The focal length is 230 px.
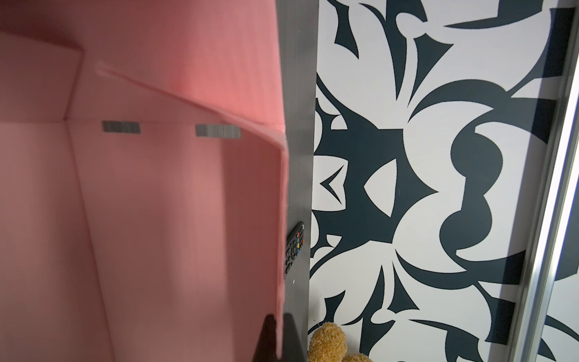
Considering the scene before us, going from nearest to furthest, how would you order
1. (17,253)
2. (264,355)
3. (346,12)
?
(264,355) → (17,253) → (346,12)

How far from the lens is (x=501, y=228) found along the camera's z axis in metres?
0.455

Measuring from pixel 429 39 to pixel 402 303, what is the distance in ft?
1.699

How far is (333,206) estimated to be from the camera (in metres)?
0.562

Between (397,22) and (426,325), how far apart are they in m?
0.600

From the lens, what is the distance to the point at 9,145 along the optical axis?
9.4 cm

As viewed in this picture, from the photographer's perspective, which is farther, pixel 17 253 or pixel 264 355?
pixel 17 253

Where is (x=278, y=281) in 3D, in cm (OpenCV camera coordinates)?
(-0.4, 3.5, 8.4)

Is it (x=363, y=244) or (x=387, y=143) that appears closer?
(x=387, y=143)

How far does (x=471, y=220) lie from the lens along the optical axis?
472 mm

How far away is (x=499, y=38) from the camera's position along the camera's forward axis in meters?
0.426

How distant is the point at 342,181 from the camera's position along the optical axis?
1.795 feet

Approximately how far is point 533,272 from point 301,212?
411mm

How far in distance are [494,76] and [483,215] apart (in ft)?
0.771

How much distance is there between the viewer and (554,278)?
407mm

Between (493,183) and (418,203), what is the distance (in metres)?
0.126

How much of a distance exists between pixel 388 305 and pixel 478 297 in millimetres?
174

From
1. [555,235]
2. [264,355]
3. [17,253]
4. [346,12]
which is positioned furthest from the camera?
[346,12]

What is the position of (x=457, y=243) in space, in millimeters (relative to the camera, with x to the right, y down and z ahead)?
(339, 120, 485)

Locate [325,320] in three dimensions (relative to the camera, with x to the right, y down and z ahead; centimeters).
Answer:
(9.4, 34.8, 61.0)

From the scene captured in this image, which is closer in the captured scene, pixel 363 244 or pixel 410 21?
pixel 410 21

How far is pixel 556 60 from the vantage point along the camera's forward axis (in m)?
0.405

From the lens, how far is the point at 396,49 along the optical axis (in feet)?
1.576
